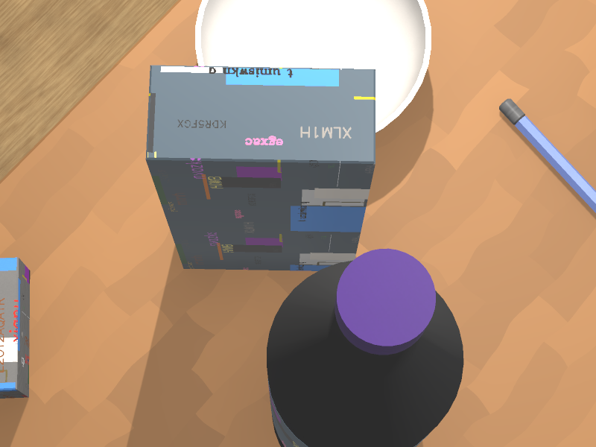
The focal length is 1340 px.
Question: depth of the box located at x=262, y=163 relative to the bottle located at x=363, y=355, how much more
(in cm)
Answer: Around 9.8 cm.

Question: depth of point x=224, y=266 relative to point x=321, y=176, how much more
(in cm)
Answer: Around 16.4 cm.

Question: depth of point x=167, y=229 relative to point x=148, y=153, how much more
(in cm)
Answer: Around 19.5 cm.

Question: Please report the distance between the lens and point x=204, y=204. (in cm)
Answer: Around 58.6 cm.

